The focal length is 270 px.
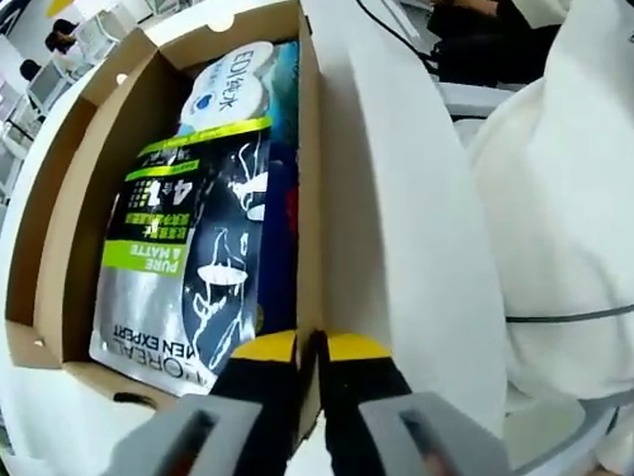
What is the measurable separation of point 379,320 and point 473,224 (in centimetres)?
9.6

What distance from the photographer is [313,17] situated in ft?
0.966

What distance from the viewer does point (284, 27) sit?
18.3 centimetres

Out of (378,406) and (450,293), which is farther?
(450,293)

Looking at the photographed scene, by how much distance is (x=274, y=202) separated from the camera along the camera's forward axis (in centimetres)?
13.6

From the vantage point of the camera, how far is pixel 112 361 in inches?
4.46

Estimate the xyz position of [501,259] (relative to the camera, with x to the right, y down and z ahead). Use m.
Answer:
(0.147, 0.020, 0.175)

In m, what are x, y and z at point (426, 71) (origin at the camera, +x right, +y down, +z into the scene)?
(0.117, -0.169, 0.222)

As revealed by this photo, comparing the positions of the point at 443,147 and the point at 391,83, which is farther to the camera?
the point at 391,83

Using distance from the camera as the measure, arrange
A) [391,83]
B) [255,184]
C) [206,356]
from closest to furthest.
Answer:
[206,356] < [255,184] < [391,83]

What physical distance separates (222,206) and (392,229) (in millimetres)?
114

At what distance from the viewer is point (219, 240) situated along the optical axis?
0.425ft

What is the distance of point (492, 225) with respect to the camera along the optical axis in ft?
0.614

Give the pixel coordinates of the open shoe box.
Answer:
(70, 212)

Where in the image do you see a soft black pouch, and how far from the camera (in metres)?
(190,263), 0.127 metres

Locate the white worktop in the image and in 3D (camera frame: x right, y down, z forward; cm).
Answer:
(387, 187), at (5.3, -3.7, 19.2)

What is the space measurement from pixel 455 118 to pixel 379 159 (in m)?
0.213

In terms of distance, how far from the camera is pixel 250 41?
0.194 m

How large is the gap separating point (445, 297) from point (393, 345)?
0.046 metres

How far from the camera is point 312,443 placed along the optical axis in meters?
0.144
